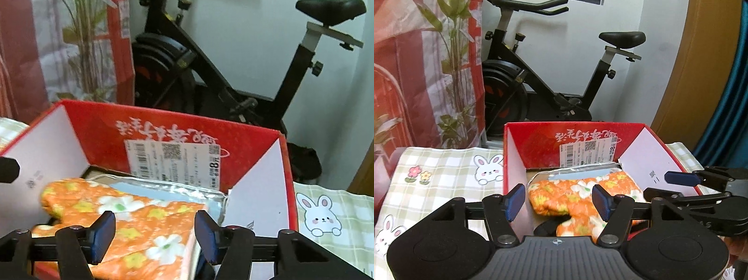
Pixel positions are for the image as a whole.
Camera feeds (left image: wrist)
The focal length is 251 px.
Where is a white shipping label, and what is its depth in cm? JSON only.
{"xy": [173, 158], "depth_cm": 33.2}
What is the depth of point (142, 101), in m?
1.125
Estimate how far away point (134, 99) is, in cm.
104.6
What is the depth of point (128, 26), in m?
0.845
